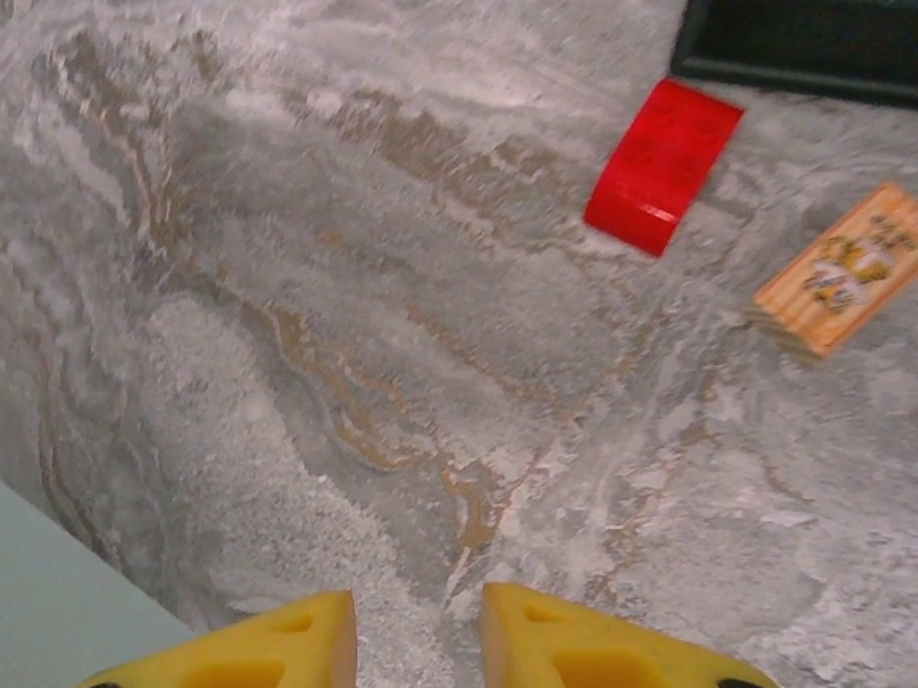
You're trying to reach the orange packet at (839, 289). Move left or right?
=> right
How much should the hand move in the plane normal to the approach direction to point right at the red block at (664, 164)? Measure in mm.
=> right 87 mm, up 49 mm
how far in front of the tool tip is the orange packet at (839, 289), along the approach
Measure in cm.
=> 12.1 cm
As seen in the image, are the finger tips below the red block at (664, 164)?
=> yes
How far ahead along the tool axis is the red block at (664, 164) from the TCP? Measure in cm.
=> 15.4 cm
